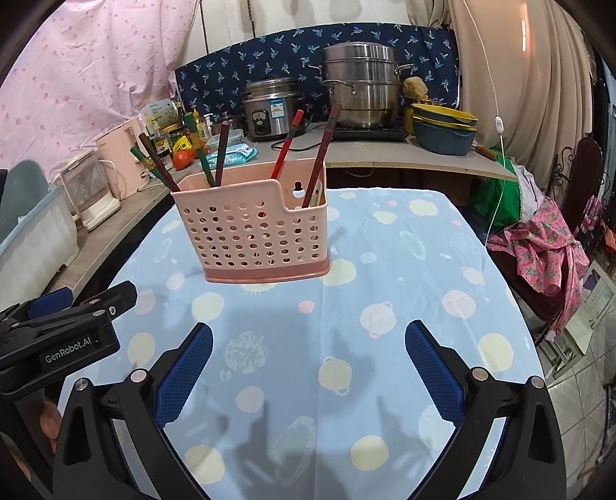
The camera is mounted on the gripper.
the depth at the spot at (392,350)?
1: 5.4 centimetres
2: 22.9 centimetres
3: 2.6 centimetres
4: 11.1 centimetres
2
How far is the spot at (445,314) from me, looking through this camera?
1: 25.1 centimetres
2: 15.6 centimetres
3: 65.1 centimetres
4: 40.5 centimetres
1
Need the closer of the spot at (223,257) and the spot at (372,432) to the camera.
1: the spot at (223,257)
2: the spot at (372,432)
2
The spot at (202,83) vs the spot at (322,409): is the first one farther from the camera?
1: Yes
2: No
1
I want to know how far the spot at (426,312) is from the camera.
1: 15.4 centimetres
2: 25.8 centimetres
2
